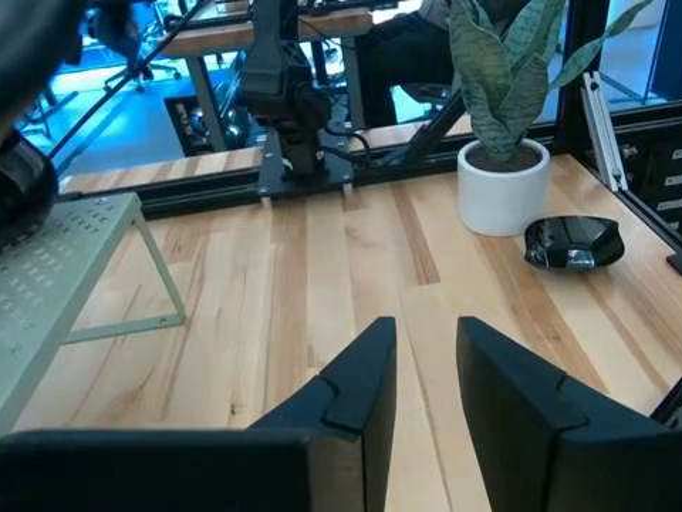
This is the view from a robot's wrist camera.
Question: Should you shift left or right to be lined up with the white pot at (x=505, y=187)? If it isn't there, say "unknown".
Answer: right

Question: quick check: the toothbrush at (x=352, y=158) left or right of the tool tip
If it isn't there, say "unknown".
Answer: unknown

